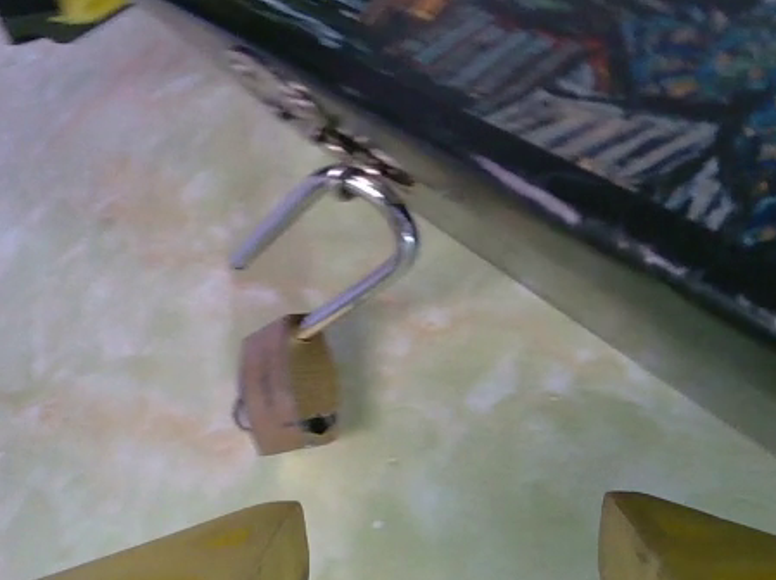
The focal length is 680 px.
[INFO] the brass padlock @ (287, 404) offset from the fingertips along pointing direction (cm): 5.5
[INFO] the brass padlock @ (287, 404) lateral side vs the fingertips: left
